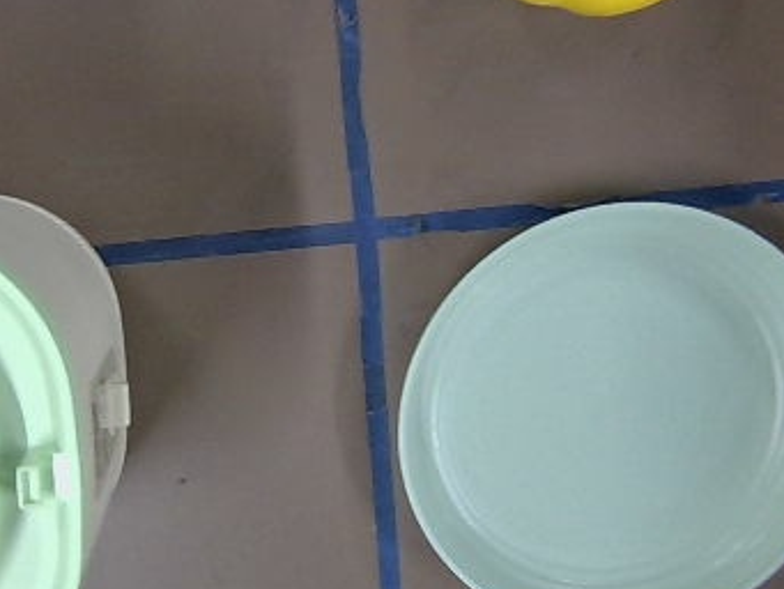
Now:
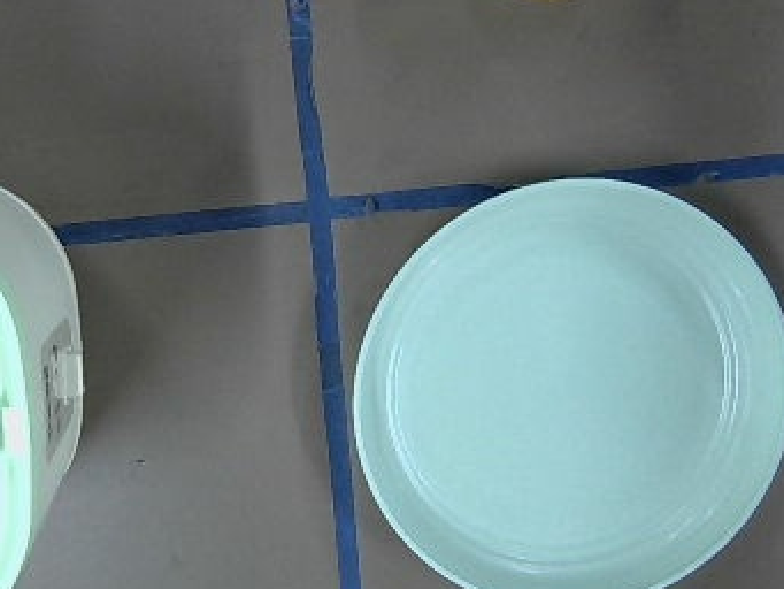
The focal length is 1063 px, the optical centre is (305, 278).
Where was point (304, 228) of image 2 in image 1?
[350, 249]
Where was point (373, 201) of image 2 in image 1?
[421, 221]
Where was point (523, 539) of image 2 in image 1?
[568, 563]
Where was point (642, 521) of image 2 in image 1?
[690, 546]
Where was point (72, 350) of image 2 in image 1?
[117, 380]
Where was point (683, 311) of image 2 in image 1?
[738, 336]
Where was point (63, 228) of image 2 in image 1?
[106, 249]
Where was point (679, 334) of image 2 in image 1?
[732, 359]
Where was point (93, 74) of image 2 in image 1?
[137, 91]
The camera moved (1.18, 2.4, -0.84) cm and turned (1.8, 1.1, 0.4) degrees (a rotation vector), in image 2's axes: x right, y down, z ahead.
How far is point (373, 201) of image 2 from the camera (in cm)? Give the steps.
In image 1: (421, 221)
Lens distortion: small
Corrected for the turn = (421, 221) rotated by (-1.8, -1.1, -0.4) degrees = (400, 254)
Shift in y = 254 − 201 = 53 px
Pixels from centre = 254 − 278 = -24 px
Depth = (focal length × move down − pixels from centre × move ahead) / shift = (1063 × 2.4 − (-24) × (-0.84)) / 53 = (2551.2 − 20.16) / 53 = 2531.04 / 53 = 47.8 cm
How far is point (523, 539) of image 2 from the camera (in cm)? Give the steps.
In image 1: (568, 563)
Lens distortion: small
Corrected for the turn = (568, 563) rotated by (-1.8, -1.1, -0.4) degrees = (551, 596)
Shift in y = 596 − 539 = 57 px
Pixels from centre = 596 − 278 = 318 px
Depth = (focal length × move down − pixels from centre × move ahead) / shift = (1063 × 2.4 − 318 × (-0.84)) / 57 = (2551.2 − (-267.12)) / 57 = 2818.32 / 57 = 49.4 cm
